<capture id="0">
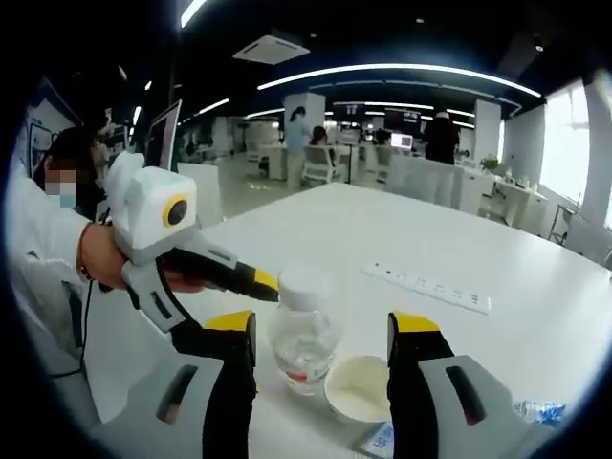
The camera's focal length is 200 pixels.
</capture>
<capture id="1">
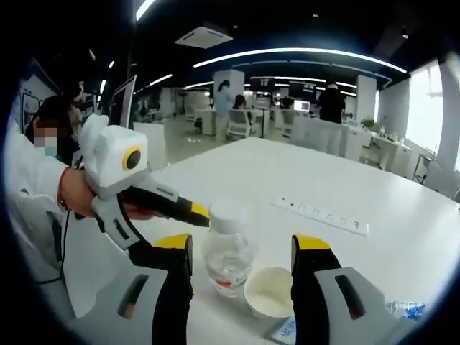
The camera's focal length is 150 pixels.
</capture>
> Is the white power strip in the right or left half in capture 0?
right
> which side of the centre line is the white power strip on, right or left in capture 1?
right
